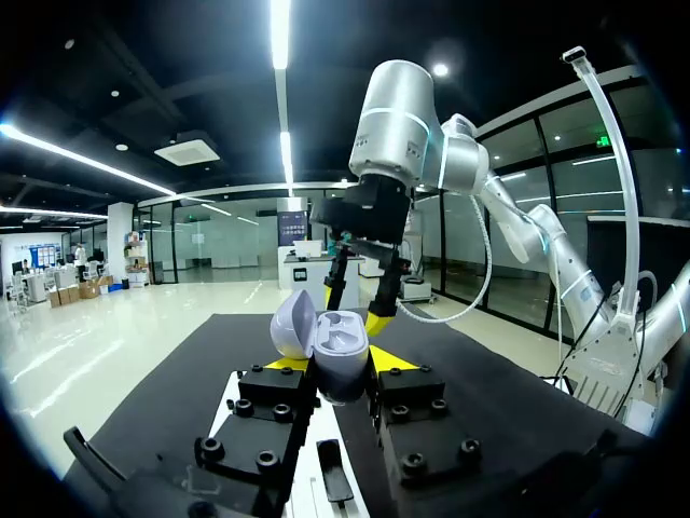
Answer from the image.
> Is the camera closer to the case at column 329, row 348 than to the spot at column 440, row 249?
yes
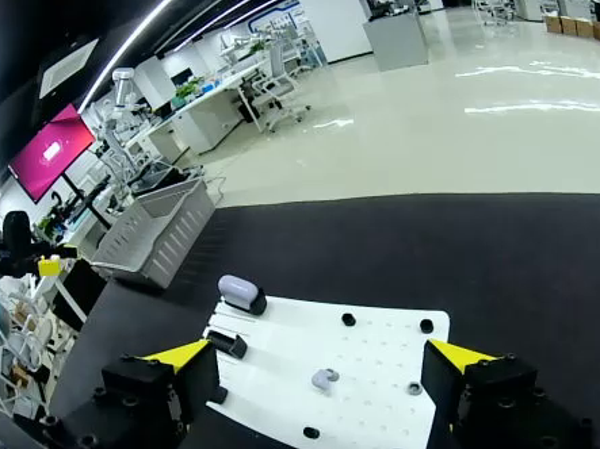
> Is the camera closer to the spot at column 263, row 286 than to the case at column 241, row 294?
no
